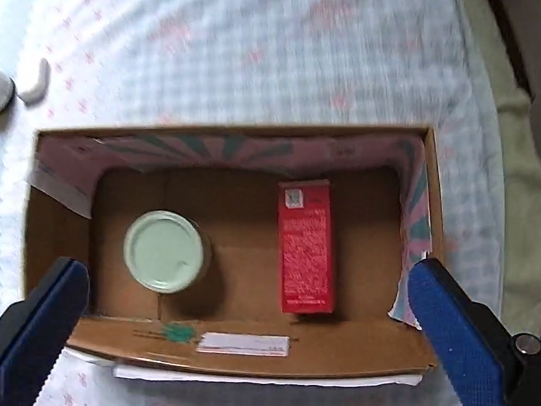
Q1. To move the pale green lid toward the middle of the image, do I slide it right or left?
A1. Right

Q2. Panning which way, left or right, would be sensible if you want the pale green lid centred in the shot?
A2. Left

